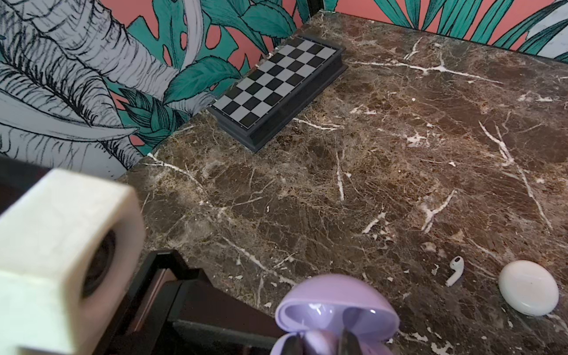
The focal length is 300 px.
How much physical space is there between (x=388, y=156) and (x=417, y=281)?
175mm

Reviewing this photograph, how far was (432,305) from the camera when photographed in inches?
11.66

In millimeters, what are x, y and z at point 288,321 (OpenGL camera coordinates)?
(2, -53, -116)

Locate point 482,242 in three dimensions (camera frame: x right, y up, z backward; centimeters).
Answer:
(22.9, -7.0, -31.4)

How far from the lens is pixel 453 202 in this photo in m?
0.352

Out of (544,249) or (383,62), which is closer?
(544,249)

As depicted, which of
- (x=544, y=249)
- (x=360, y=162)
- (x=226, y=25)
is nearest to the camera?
(x=544, y=249)

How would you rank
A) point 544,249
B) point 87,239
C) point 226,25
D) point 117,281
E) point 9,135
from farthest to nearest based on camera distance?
point 226,25 → point 9,135 → point 544,249 → point 117,281 → point 87,239

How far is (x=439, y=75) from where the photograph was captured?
485 mm

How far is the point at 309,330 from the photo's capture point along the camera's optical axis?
112 millimetres

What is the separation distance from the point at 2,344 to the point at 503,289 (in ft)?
1.163

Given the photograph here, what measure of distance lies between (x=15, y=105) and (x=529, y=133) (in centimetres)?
73.7

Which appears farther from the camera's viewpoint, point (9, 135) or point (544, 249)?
point (9, 135)

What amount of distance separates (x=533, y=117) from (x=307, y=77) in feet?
1.152

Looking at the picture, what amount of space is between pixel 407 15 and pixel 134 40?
1.751 feet

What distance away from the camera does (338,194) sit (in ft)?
1.352

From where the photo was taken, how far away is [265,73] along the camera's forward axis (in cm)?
57.1

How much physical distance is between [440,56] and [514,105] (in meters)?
0.160

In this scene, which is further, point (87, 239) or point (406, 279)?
point (406, 279)

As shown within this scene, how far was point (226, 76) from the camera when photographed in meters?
0.694

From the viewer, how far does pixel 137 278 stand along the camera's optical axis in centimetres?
15.4

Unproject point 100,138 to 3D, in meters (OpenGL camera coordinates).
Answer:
(-0.326, 0.066, -0.575)

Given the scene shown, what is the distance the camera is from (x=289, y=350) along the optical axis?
8.2 cm
